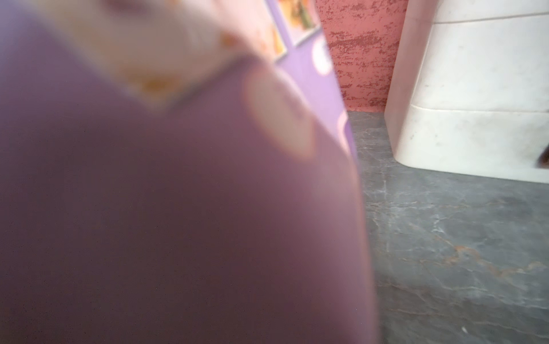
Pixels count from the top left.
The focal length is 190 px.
The photo places point (398,331) at a depth of 138 millimetres.
Looking through the camera, point (393,28) is about 356 millimetres away.
Of point (494,313) and point (443,46), the more remote from the camera is point (443,46).
The actual distance between point (443,46) and point (494,313) is close to 215 millimetres.
The distance from the camera to point (335,60) is 419 millimetres.
Measured from the camera, the closer of point (493,155) and point (377,248) is point (377,248).
